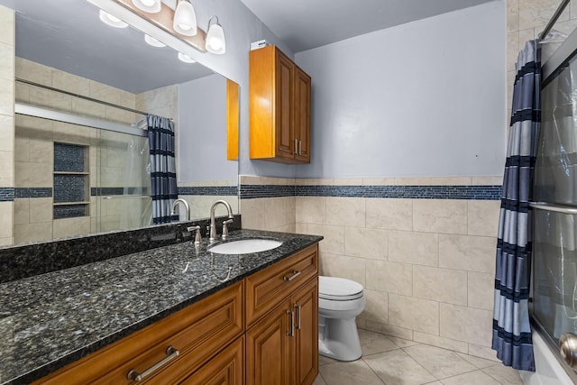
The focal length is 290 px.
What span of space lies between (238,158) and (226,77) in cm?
55

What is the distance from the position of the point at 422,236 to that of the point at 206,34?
82.3 inches

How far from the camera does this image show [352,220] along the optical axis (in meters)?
2.52

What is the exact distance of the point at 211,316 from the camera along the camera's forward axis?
36.1 inches

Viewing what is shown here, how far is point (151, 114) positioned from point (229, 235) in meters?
0.81

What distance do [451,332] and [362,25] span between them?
247cm

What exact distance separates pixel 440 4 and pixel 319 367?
2.67 metres

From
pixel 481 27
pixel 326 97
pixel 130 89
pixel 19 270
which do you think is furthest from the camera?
pixel 326 97

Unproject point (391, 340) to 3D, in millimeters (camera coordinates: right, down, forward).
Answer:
(819, 1173, 2287)

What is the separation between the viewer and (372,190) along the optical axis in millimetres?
2436

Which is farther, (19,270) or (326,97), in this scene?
(326,97)

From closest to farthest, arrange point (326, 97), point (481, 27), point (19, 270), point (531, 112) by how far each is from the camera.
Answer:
point (19, 270), point (531, 112), point (481, 27), point (326, 97)

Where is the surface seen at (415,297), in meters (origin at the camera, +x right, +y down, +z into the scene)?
(1.00, 0.83, 2.28)

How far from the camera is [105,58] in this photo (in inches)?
49.9

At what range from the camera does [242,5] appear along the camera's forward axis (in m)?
2.09

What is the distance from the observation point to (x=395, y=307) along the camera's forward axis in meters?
2.35

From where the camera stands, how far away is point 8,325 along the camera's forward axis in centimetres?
64

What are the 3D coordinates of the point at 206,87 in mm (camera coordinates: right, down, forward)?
(-511, -655, 1807)

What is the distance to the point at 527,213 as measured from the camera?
5.34ft

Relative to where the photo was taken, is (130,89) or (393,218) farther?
(393,218)

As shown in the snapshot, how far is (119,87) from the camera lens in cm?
130

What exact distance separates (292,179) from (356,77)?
1062 millimetres

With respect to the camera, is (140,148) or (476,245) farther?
(476,245)
